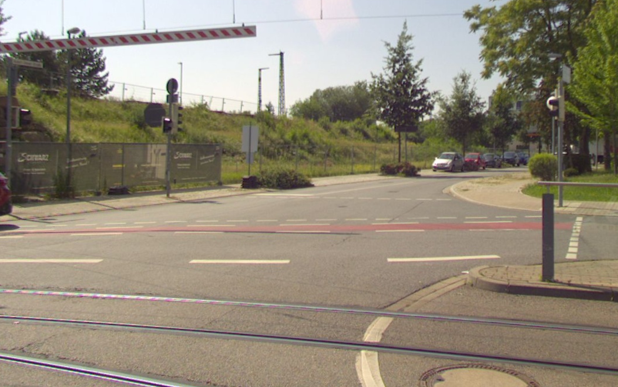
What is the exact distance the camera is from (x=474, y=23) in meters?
33.9

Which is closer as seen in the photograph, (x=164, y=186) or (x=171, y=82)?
(x=171, y=82)

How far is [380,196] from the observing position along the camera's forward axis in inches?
855

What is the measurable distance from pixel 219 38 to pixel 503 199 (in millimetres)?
10091

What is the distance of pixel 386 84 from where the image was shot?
3979cm

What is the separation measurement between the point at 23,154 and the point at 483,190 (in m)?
16.4

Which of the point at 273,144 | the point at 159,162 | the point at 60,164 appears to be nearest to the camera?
the point at 60,164

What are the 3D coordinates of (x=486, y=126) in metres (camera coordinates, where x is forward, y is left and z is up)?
(53.48, -16.57, 6.05)

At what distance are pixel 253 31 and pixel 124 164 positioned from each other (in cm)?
1229

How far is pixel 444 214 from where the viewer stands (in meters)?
14.7

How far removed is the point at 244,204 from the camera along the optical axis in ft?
64.2

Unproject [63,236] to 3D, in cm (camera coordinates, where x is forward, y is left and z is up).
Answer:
(1179, 475, -79)

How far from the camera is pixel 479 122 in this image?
52.0 meters

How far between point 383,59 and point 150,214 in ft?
88.9

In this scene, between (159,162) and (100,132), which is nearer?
(159,162)

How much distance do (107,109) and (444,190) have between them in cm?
3105

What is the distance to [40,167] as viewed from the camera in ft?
67.8

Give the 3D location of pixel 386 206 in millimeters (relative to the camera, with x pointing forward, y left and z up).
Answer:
(17375, -2318, -359)

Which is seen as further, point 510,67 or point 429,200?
point 510,67

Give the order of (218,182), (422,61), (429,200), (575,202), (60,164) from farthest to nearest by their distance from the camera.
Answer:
(422,61) → (218,182) → (60,164) → (429,200) → (575,202)

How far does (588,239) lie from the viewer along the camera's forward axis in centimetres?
980

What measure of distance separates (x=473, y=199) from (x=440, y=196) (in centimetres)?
240

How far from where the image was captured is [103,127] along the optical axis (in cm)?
3644
